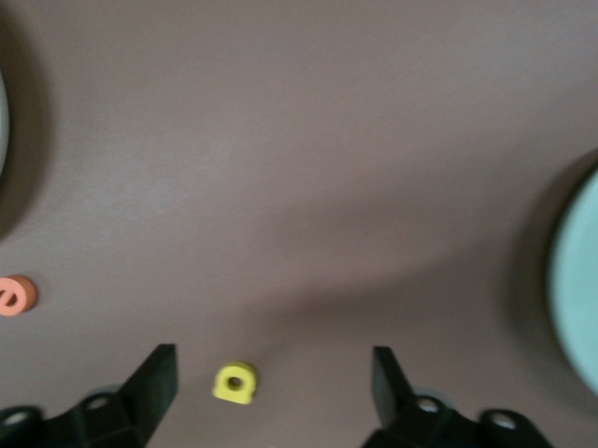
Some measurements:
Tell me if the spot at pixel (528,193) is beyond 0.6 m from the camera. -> No.
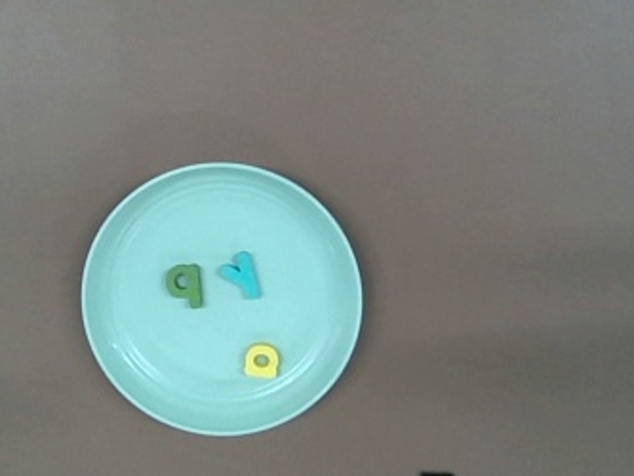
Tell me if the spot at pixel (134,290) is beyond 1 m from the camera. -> No.
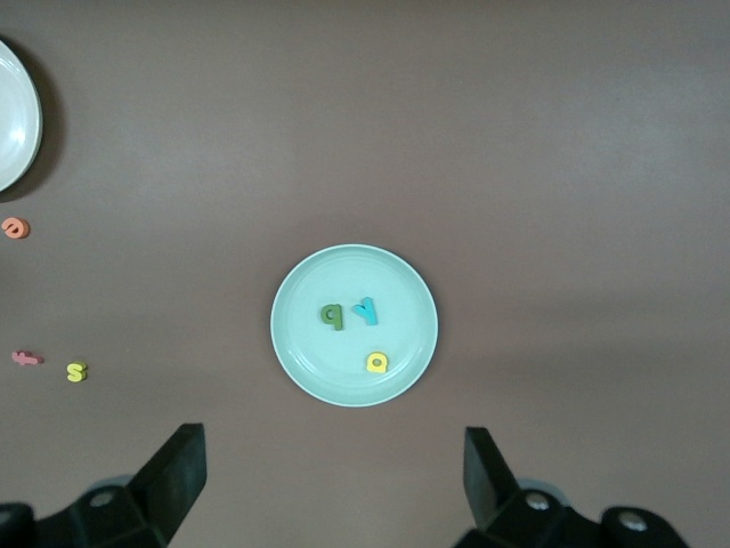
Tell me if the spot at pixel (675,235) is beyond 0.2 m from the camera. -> Yes.
